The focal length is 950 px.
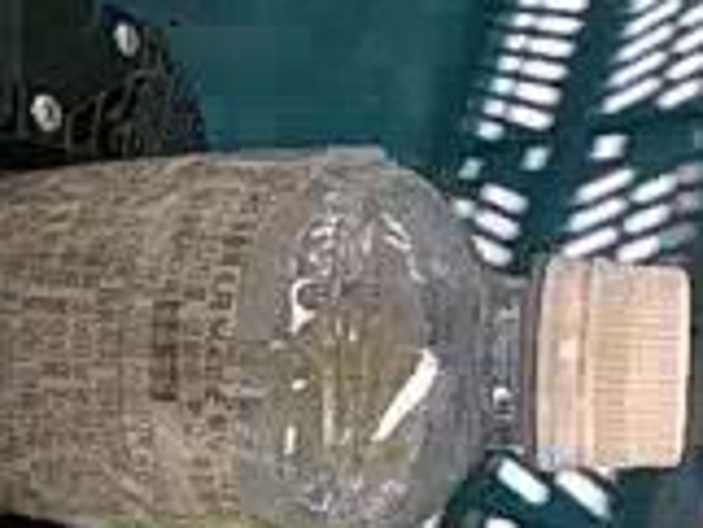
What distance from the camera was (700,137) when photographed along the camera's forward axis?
36.6 cm

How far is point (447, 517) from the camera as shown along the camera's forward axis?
15.43 inches

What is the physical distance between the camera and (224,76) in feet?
1.503

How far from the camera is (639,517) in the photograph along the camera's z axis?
0.309 meters

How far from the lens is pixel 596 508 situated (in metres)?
0.328

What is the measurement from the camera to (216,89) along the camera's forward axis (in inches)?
17.98

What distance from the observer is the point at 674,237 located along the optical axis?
349 millimetres

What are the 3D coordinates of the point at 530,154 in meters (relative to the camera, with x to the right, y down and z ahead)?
(0.085, -0.052, 0.447)

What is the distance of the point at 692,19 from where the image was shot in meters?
0.389

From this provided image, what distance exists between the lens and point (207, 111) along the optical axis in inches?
17.87
